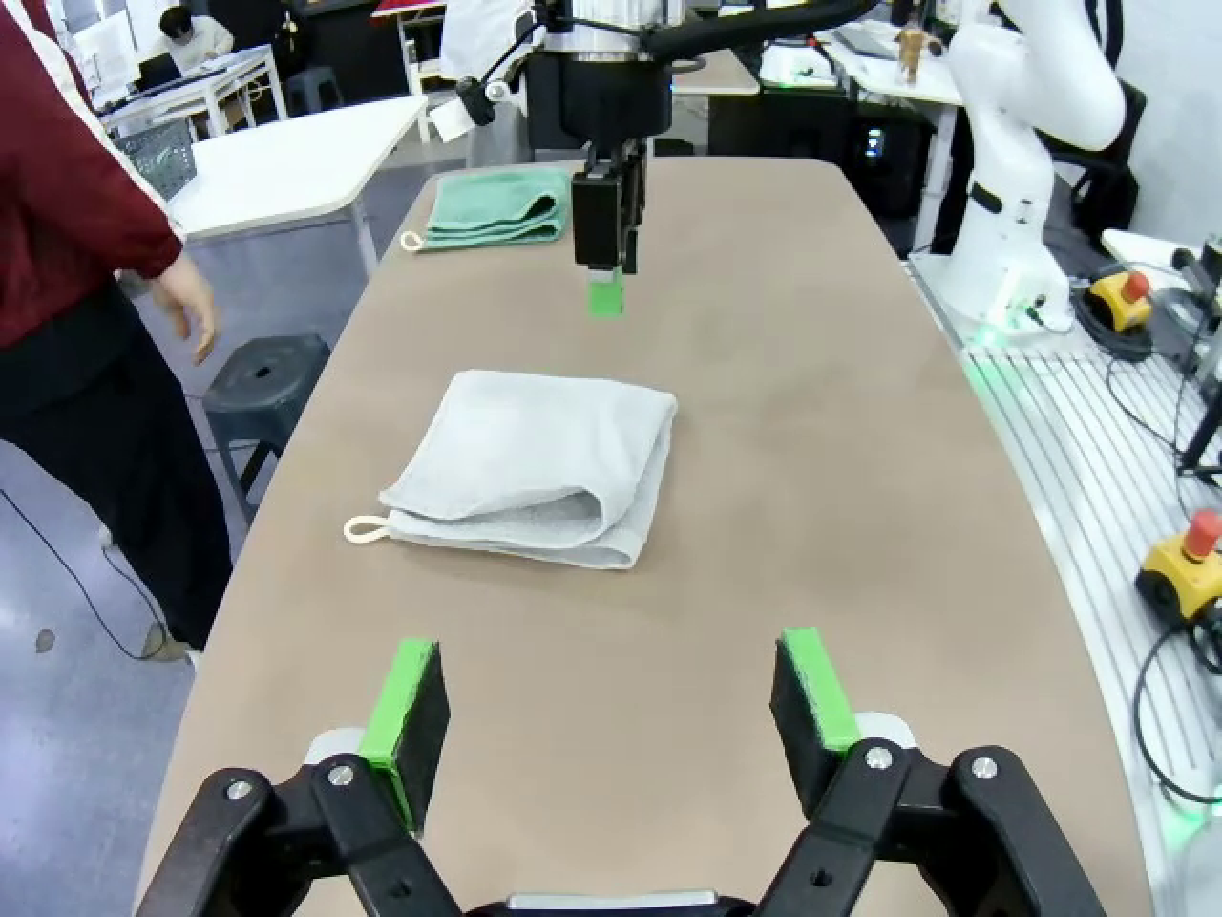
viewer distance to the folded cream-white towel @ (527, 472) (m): 0.511
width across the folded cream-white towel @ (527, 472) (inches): 7.6
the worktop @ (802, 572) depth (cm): 43.9
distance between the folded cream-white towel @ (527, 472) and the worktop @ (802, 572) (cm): 21.1
